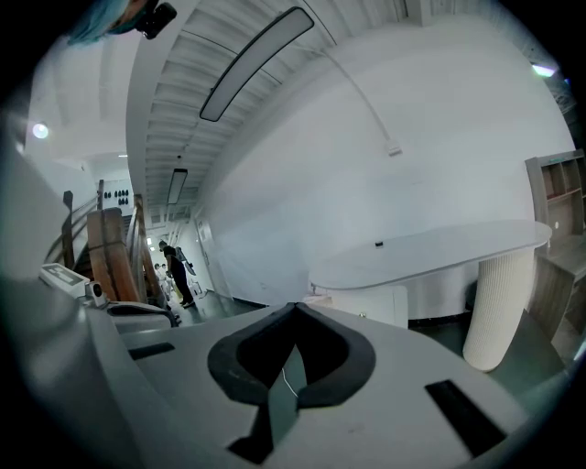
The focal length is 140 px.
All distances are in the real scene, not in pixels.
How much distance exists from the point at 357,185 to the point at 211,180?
247.6cm

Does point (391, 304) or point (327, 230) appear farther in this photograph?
point (327, 230)

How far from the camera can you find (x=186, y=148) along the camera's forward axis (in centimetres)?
154.3

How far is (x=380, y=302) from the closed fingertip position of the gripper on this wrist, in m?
0.548

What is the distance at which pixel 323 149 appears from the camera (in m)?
0.985

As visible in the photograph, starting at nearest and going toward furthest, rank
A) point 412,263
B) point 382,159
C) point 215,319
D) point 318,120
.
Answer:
point 412,263 → point 382,159 → point 318,120 → point 215,319

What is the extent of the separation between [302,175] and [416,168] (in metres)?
0.855

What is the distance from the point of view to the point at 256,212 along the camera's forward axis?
5.195 feet

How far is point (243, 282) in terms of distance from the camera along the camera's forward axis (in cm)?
210.0

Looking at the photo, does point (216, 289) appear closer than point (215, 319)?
No

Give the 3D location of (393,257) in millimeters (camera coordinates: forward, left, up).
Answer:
(532, -442, -104)

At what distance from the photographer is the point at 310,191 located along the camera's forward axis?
3.689ft

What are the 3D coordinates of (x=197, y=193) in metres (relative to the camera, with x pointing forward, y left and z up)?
(2.871, 2.337, 0.989)

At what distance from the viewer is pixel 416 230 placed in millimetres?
706

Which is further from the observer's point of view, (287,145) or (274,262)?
(274,262)

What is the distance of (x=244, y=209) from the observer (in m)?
1.732

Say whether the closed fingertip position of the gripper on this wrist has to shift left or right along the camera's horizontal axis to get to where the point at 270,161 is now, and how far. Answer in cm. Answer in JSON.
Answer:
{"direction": "left", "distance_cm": 23.6}

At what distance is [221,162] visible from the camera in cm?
197.3

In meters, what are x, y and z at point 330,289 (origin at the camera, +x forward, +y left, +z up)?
(0.480, -0.137, -0.201)

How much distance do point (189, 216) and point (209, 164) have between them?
91.13 inches

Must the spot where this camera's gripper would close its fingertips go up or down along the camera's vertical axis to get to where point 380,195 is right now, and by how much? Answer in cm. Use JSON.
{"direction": "up", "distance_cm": 31.3}

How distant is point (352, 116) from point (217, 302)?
11.869ft

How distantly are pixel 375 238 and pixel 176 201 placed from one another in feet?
11.317

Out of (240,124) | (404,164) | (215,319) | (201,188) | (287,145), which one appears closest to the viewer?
(404,164)

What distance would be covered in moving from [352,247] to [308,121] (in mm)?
1138

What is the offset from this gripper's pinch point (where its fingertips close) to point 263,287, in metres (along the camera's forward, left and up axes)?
(1.666, 0.406, -0.660)

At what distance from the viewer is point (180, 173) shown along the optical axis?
5.299 feet
